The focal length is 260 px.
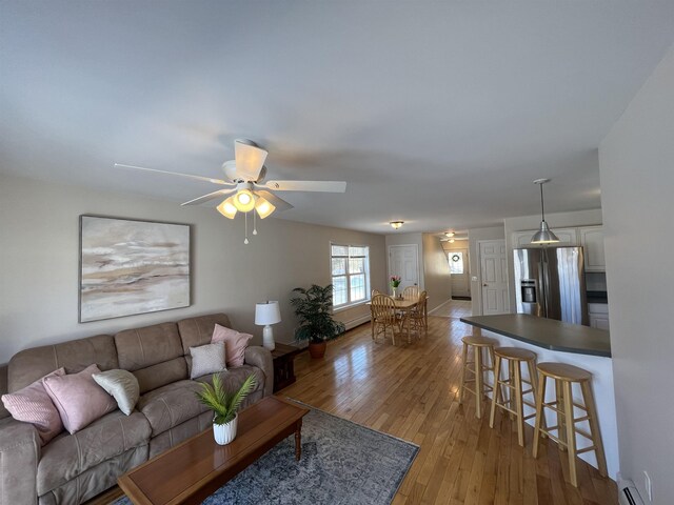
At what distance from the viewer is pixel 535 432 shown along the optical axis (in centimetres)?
196

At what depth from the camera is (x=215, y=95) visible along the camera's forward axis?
1.19 m

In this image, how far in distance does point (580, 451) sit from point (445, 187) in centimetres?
233

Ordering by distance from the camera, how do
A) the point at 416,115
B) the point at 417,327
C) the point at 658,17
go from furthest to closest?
the point at 417,327 → the point at 416,115 → the point at 658,17

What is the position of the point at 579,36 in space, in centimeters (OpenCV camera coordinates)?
(85, -76, 91)

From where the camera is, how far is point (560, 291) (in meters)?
3.99

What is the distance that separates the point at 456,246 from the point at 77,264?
10.2 meters

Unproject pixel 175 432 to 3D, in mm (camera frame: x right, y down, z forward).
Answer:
(-1283, 1434, 2080)

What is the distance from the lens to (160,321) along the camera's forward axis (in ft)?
9.55

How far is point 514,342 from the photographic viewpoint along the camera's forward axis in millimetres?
2555

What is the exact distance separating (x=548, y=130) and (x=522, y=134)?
136 mm

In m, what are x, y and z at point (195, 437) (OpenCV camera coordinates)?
(-0.98, 1.28, 1.81)

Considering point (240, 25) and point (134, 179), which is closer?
point (240, 25)

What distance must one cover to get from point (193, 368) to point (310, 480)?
154cm

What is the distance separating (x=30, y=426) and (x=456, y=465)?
2809 millimetres

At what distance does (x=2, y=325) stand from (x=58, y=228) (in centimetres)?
85

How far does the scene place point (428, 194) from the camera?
3006 millimetres

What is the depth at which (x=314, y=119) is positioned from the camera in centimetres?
140

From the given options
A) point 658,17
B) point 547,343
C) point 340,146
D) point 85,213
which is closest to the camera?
point 658,17

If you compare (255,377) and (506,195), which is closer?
(255,377)

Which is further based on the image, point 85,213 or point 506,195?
point 506,195

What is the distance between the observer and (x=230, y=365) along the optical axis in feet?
9.36

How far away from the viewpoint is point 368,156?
189cm
